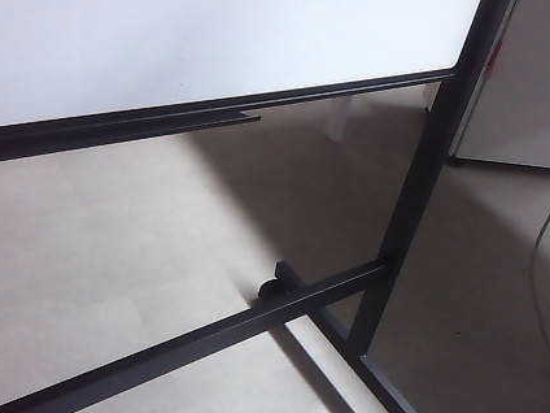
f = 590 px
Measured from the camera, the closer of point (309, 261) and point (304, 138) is point (309, 261).
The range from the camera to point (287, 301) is 0.86 m.
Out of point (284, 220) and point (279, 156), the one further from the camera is point (279, 156).
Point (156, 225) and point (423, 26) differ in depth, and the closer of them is point (423, 26).
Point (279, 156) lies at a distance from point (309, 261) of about 0.46 m.
